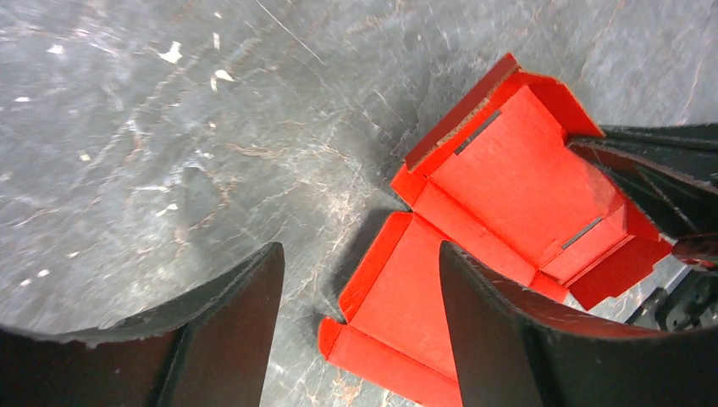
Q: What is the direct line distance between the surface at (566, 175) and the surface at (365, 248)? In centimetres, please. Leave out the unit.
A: 14.0
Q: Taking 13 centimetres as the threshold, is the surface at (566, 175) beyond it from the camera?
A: Yes
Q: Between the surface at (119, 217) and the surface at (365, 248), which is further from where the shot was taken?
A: surface at (365, 248)
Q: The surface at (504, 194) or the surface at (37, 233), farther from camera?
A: surface at (504, 194)
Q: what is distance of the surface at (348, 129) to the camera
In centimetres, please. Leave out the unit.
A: 21.7
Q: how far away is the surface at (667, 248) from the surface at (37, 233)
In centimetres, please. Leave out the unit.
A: 36.2
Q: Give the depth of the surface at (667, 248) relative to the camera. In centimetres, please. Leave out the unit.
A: 24.5
